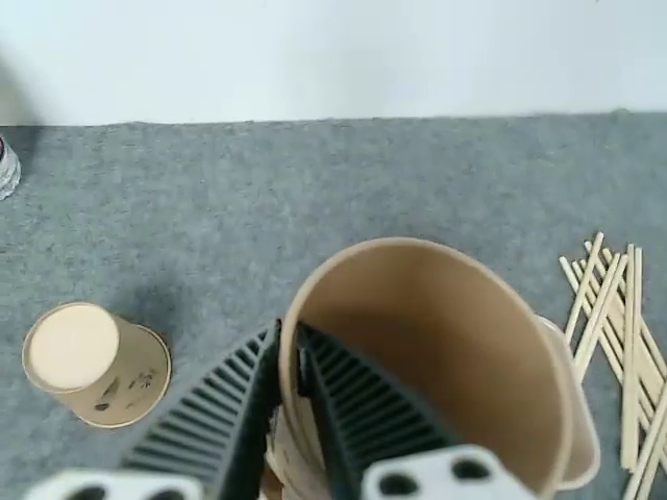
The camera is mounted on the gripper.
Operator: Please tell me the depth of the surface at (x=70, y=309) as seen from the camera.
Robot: about 26.3 cm
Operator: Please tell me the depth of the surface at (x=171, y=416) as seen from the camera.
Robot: about 9.2 cm
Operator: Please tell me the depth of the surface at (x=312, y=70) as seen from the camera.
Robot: about 40.5 cm
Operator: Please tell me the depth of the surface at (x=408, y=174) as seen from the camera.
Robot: about 41.6 cm
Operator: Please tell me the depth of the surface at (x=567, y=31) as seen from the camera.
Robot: about 38.0 cm
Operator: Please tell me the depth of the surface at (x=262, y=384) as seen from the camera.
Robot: about 10.3 cm
